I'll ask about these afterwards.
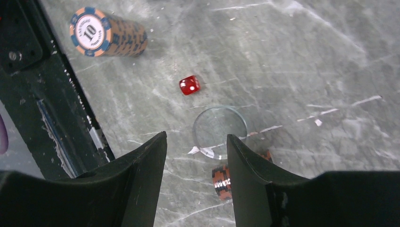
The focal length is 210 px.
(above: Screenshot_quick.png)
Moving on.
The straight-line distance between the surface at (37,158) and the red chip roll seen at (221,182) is 278 millimeters.
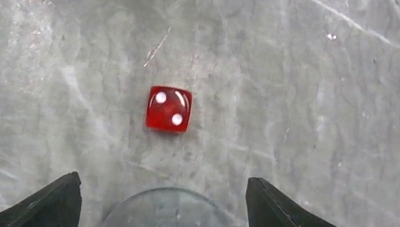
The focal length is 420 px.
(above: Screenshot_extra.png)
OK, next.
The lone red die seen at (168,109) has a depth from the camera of 167 millimeters.
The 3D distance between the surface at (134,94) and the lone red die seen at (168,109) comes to 24 millimeters.
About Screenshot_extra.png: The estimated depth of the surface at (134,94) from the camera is 183 millimeters.
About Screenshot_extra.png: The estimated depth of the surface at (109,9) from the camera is 184 millimeters.
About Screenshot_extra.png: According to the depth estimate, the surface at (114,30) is 183 millimeters from the camera.
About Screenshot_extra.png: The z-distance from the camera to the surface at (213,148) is 185 millimeters.
